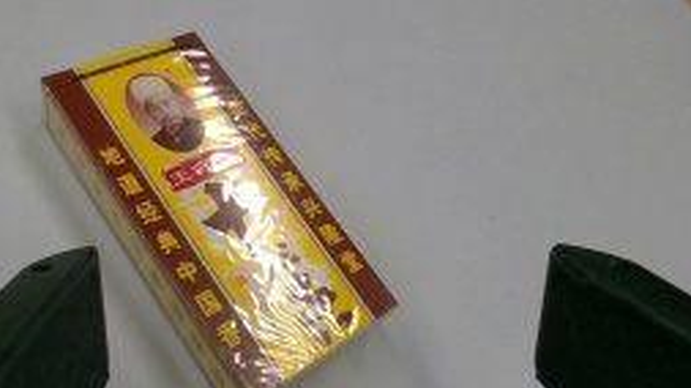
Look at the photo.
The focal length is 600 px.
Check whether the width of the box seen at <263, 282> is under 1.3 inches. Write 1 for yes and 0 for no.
0
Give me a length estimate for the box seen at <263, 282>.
approx. 4.6 inches
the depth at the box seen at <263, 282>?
approx. 6.9 inches
